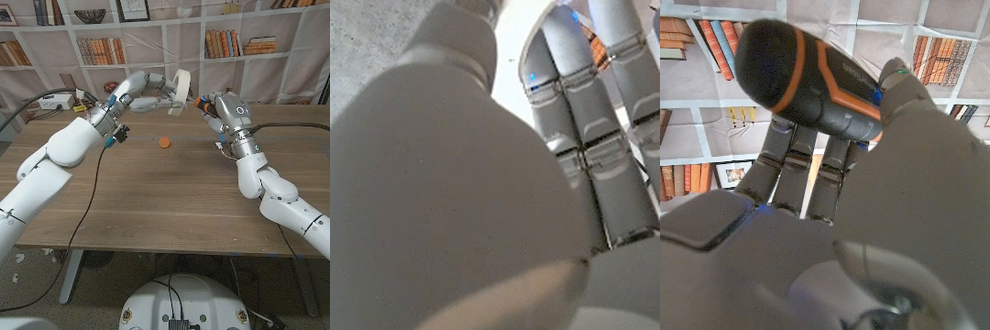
Which is farther away in this picture, the surface at (390, 38) or the surface at (621, 185)?
A: the surface at (621, 185)
B: the surface at (390, 38)
B
Next: depth of the surface at (340, 73) minus depth of the surface at (624, 50).
A: 17 inches
B: 8 inches
C: 68 inches
D: 34 inches
D
What is the distance between the camera and the surface at (540, 109)?
A: 3 inches
B: 5 inches
B
Which is at less depth: the surface at (634, 76) or the surface at (556, 27)?
A: the surface at (556, 27)
B: the surface at (634, 76)
B
